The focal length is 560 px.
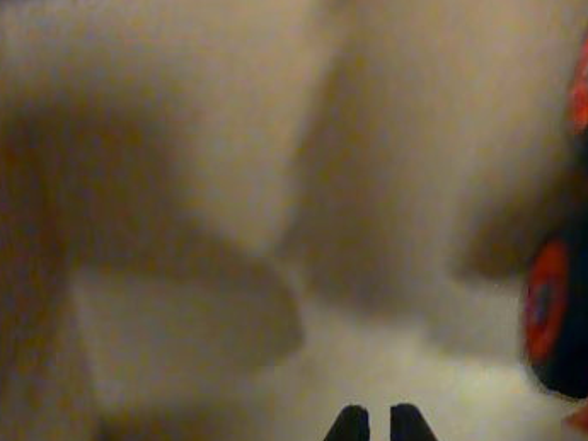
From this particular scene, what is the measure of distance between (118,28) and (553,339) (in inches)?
4.17

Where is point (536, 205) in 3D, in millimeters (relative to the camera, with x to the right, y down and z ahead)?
(51, -3, 110)

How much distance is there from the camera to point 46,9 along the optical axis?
12.7 centimetres

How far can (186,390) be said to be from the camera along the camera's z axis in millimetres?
136

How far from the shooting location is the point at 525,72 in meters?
0.107

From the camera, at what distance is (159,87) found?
0.408ft

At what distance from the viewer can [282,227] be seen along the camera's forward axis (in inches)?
4.89

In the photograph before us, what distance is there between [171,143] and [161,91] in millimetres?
11

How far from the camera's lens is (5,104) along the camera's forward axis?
12.9cm

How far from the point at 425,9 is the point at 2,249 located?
98 mm

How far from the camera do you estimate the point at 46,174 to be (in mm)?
134

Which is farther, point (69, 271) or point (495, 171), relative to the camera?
point (69, 271)

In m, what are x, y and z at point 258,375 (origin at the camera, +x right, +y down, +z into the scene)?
(-0.008, 0.036, 0.131)

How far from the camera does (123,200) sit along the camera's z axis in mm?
131

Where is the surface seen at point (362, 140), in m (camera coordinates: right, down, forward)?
(0.015, -0.017, 0.117)

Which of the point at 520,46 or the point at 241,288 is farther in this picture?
the point at 241,288

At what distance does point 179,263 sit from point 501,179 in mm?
74

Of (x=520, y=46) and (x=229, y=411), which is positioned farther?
(x=229, y=411)

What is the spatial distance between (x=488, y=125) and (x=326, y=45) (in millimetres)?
37

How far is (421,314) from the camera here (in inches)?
4.73
